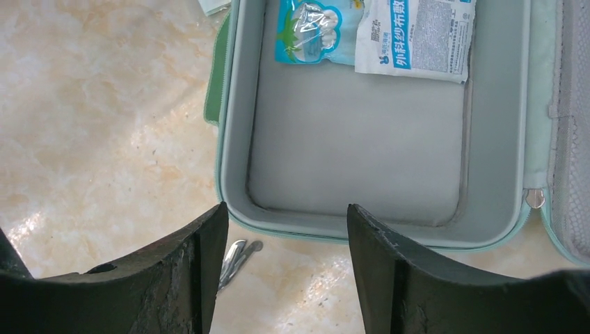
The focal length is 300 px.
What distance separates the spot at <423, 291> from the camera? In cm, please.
6.4 centimetres.
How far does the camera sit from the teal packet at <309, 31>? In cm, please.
28.1 centimetres.
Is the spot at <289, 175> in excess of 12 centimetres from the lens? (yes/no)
Yes.
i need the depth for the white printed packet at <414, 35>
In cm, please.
26.9 centimetres.
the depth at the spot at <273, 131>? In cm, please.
29.8 centimetres.
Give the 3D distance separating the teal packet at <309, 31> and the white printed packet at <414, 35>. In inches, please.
3.7 inches.
